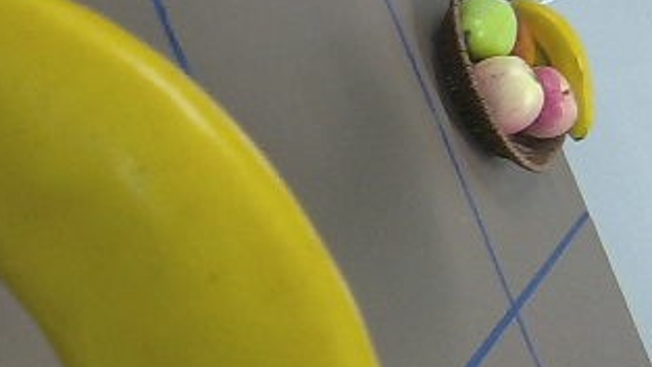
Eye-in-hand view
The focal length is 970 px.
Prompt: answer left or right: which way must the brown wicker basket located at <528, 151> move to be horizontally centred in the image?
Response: left

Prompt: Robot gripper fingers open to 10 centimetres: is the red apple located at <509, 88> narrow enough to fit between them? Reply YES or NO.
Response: YES

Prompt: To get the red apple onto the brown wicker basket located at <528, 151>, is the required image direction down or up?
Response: down

